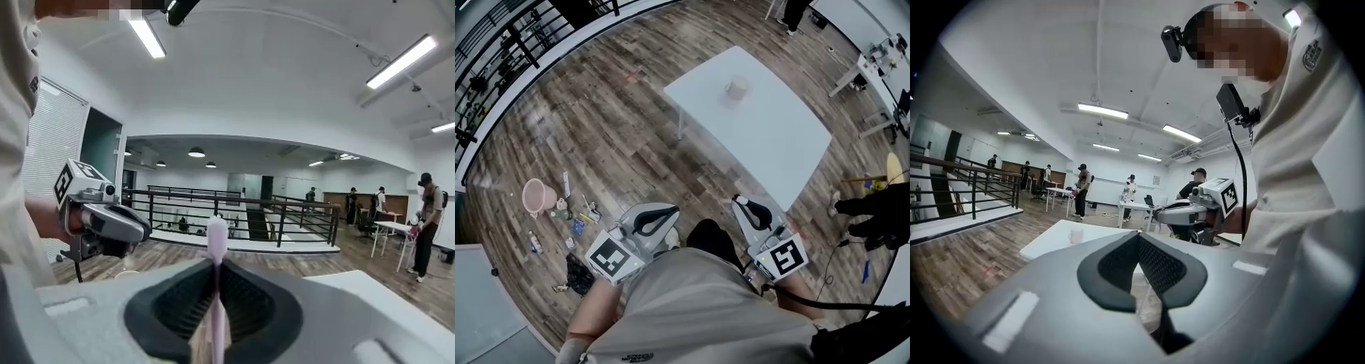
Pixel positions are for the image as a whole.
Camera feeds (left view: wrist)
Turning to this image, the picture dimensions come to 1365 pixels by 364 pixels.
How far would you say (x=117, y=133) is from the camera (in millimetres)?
2347

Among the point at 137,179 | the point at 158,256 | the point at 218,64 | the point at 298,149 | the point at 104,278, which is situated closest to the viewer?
the point at 104,278

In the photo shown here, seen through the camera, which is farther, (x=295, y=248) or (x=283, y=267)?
(x=295, y=248)

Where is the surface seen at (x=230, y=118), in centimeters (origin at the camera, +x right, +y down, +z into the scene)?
(6.9, -118.4, 255.0)

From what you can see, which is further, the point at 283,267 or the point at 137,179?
the point at 137,179

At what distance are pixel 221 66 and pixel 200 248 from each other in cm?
366.3

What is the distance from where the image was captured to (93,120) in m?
2.06

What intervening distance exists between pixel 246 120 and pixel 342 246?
3.60 m

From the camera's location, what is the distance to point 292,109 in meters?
2.52

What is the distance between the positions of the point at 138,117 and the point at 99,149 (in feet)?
3.47

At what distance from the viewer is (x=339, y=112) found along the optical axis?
2.51 meters

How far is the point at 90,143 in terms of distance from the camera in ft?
7.41

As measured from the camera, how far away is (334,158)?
531.8 cm

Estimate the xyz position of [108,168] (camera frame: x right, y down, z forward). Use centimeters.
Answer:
(-238.9, -28.8, 232.1)

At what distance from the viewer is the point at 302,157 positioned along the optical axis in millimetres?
7436

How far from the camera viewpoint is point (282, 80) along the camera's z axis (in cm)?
251.0

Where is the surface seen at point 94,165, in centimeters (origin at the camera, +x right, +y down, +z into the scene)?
(-278.8, -38.7, 227.9)

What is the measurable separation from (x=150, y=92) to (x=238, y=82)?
6.155 feet

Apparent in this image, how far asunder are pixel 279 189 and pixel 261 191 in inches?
40.12

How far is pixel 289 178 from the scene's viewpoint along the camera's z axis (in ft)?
24.62

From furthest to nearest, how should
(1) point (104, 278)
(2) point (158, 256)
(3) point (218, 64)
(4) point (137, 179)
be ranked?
1. (4) point (137, 179)
2. (3) point (218, 64)
3. (2) point (158, 256)
4. (1) point (104, 278)

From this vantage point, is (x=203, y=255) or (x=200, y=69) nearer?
(x=203, y=255)

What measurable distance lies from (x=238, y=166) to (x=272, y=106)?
506.0 cm
